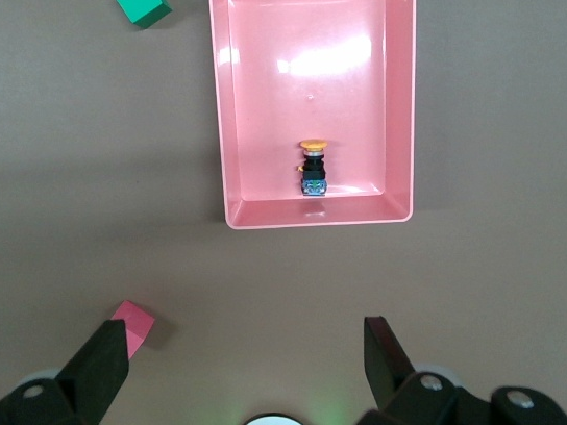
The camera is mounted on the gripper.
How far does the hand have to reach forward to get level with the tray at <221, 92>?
368 mm.
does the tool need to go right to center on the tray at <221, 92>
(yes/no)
No.
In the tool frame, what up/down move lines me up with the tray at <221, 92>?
126 mm up.
